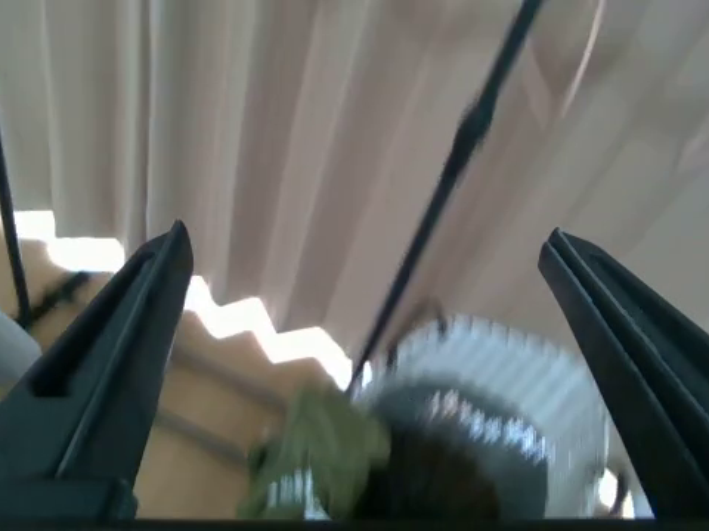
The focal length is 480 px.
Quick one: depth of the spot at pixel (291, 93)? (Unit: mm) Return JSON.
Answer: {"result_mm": 831}
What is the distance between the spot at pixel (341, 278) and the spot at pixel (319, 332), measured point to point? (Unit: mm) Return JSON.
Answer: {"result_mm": 179}
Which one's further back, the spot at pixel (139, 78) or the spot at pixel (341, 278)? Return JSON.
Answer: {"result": "spot at pixel (341, 278)"}
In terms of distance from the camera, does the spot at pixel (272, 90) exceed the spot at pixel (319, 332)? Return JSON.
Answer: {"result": false}
